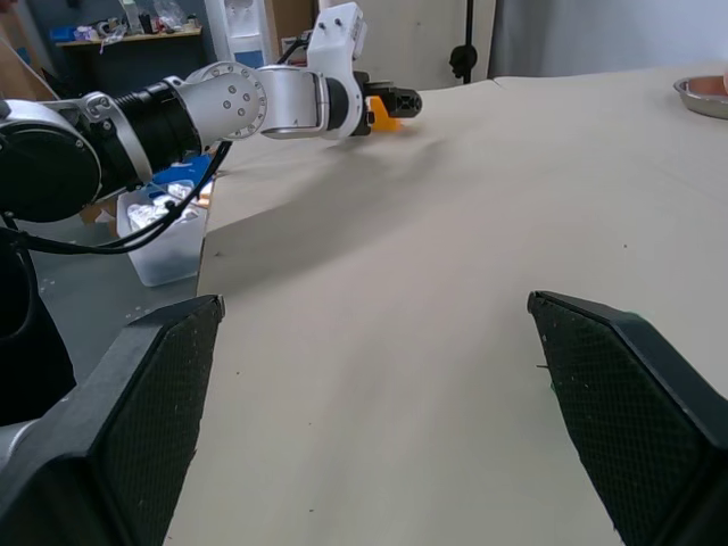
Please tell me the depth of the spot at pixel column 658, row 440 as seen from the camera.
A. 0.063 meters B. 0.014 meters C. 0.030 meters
A

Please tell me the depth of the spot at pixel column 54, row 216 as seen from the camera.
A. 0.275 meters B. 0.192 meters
A

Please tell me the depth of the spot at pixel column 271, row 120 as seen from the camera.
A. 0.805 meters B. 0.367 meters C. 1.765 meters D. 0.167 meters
B

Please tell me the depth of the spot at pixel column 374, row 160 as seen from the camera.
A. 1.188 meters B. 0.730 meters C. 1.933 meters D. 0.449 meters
D

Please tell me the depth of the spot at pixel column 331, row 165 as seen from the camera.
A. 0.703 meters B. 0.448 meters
B

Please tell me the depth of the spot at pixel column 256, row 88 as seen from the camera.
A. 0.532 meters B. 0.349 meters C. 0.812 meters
B

